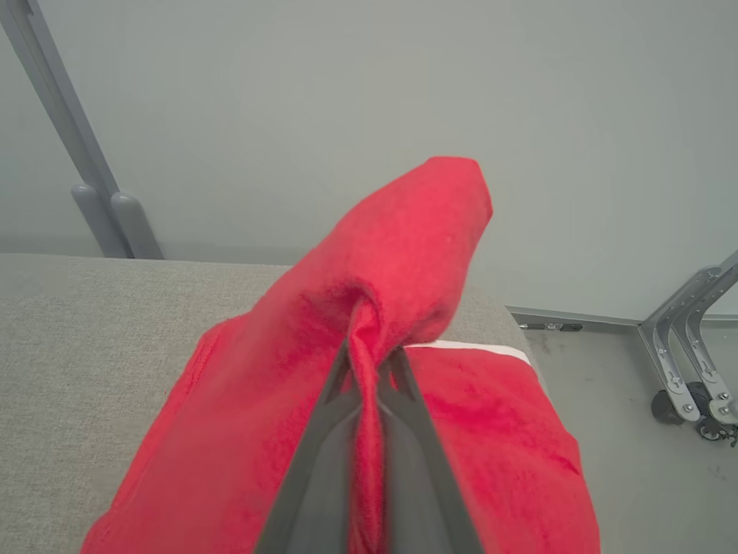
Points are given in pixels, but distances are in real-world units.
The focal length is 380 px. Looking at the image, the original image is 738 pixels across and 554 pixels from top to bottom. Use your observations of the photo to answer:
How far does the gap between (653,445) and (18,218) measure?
1.16 meters

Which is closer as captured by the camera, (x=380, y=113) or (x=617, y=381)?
(x=380, y=113)

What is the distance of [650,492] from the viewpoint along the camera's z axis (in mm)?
598

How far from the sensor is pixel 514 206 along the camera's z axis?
0.57 m

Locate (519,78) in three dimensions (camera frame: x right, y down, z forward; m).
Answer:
(0.169, -0.223, 0.445)

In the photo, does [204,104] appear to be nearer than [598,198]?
Yes

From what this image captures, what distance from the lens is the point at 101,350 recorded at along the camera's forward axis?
25.6 centimetres

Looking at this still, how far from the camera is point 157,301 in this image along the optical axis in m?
0.30

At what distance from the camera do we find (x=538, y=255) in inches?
25.14

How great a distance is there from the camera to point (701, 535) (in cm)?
55.8

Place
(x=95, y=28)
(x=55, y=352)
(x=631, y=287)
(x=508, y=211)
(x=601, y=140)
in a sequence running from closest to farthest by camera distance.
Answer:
(x=55, y=352) < (x=95, y=28) < (x=601, y=140) < (x=508, y=211) < (x=631, y=287)

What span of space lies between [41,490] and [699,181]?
0.76m

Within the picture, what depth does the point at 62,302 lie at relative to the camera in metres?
0.28

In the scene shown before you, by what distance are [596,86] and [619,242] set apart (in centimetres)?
27.0

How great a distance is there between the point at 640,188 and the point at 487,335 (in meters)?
0.40

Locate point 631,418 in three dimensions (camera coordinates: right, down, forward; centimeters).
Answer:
(48.4, 26.0, 68.3)

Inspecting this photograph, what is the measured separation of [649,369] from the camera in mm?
759
